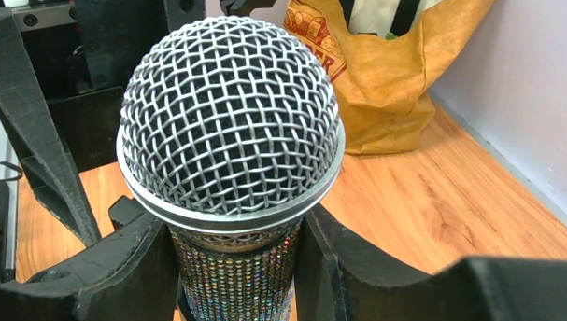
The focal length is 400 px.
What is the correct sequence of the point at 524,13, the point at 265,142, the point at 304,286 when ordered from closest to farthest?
the point at 265,142
the point at 304,286
the point at 524,13

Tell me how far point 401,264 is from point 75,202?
0.445ft

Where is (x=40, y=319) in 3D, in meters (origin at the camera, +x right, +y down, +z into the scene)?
(-0.029, 0.019, 0.045)

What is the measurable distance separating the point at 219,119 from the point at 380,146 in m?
0.58

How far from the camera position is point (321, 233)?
4.02 inches

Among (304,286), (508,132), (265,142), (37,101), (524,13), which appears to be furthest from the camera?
(508,132)

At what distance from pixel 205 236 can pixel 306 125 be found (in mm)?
33

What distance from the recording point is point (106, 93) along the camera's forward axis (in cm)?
19.4

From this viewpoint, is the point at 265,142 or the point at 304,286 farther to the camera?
the point at 304,286

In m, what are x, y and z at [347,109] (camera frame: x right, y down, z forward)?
(0.090, -0.073, 0.587)

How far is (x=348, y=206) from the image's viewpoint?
0.58 metres

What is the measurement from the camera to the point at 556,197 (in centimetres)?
62.0

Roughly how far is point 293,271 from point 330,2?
2.029ft

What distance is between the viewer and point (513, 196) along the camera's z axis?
0.61 m

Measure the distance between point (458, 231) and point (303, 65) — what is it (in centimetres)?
54.7

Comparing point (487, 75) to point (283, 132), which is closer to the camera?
point (283, 132)

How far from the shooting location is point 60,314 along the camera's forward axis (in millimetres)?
46

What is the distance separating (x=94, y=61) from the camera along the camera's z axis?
180 mm

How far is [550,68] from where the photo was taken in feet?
1.90

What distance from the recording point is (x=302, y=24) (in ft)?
1.99

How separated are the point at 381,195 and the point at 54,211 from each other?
47.4 cm

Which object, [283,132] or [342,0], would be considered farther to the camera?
[342,0]

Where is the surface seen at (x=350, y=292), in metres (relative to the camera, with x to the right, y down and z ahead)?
(0.012, 0.023, 0.073)
